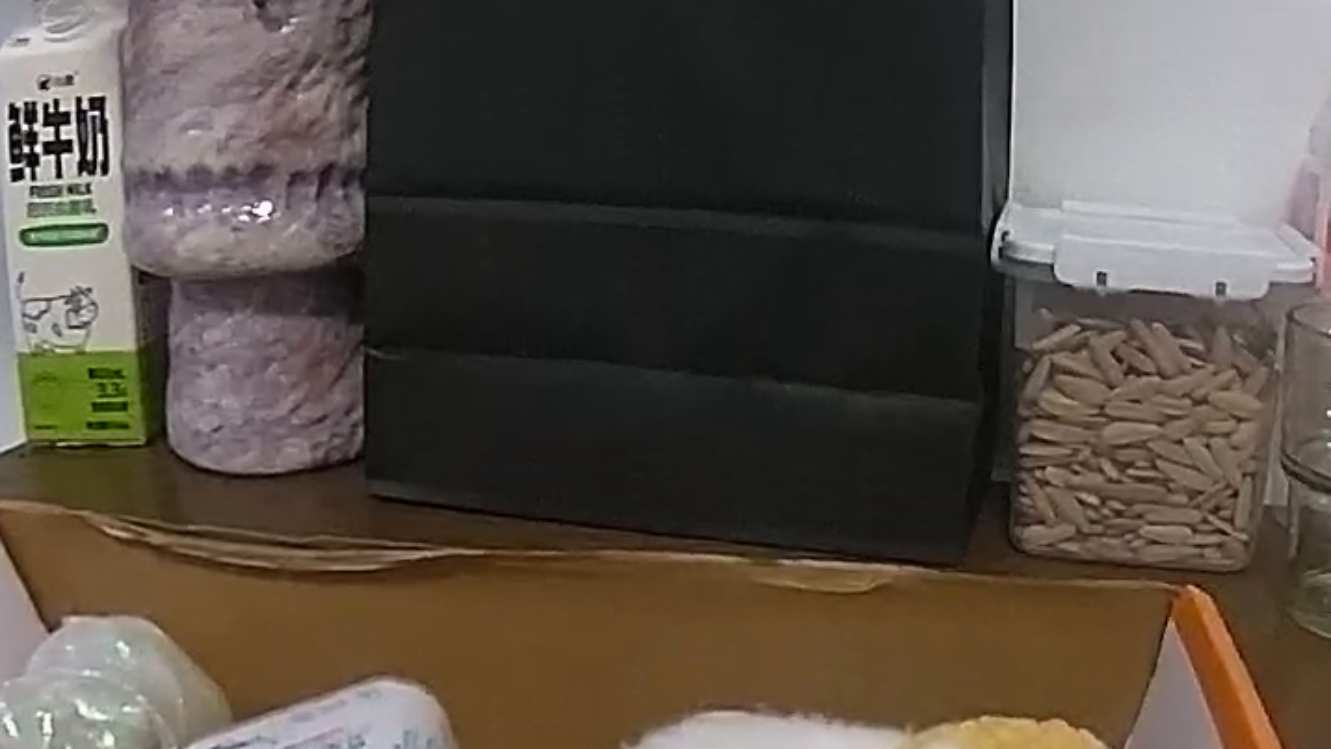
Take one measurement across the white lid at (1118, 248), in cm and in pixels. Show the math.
True span ≈ 11.9 cm
Edges: (997, 235), (1315, 270)
Apparent span = √((1315 - 997)² + (270 - 235)²) = 320 px
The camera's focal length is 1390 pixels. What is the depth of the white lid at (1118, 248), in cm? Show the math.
Distance = focal length · true span / apparent span = 1390 · 11.9 / 320 = 51.7 cm
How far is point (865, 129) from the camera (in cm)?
49.1
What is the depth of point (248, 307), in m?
0.582
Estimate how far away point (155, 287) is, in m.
0.633
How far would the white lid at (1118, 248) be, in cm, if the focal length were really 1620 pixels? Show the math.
Distance = focal length · true span / apparent span = 1620 · 11.9 / 320 = 60.2 cm
